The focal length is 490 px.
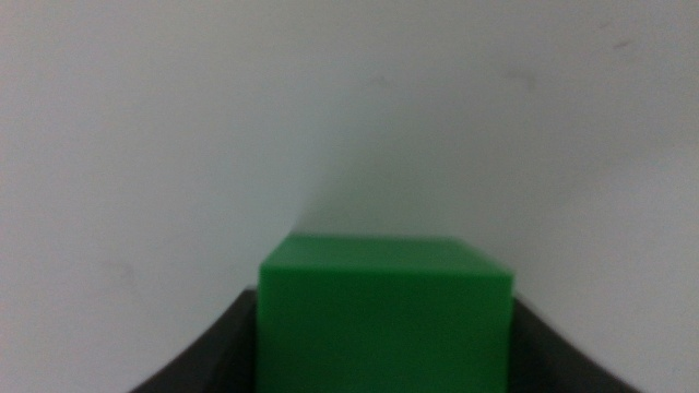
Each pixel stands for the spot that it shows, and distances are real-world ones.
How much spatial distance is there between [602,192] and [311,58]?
94 millimetres

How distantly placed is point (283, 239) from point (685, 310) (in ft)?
0.394

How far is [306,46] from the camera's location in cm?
14.4

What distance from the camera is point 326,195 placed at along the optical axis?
14.5 cm

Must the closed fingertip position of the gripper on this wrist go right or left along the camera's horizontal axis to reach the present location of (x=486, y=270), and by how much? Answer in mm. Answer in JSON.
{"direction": "right", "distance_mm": 25}

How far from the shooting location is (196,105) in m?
0.144

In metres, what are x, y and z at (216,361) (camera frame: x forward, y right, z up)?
(0.085, -0.021, -0.028)

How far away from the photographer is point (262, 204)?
144mm

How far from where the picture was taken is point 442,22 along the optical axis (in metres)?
0.145

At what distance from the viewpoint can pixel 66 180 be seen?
14.4 cm

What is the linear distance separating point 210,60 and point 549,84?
9.9 centimetres

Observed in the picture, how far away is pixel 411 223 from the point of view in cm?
14.5

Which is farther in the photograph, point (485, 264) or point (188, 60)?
point (188, 60)

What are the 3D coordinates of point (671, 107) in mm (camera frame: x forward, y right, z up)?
(145, 97, 27)

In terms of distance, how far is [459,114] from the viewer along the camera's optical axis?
14.5 centimetres

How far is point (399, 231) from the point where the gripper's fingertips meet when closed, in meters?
0.035

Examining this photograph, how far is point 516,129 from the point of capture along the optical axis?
14.5cm

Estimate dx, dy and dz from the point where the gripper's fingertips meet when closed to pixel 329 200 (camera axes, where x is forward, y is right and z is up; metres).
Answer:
(0.026, -0.011, 0.032)

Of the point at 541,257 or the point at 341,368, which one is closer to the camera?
the point at 341,368

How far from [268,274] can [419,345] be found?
3.5 cm

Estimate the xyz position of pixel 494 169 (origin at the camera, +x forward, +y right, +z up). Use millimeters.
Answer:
(145, 45, 9)

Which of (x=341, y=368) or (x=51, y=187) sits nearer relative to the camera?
(x=341, y=368)

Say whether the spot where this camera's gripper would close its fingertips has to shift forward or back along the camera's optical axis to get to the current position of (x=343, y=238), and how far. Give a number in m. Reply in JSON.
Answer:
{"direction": "forward", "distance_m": 0.025}

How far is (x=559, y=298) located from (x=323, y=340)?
80mm
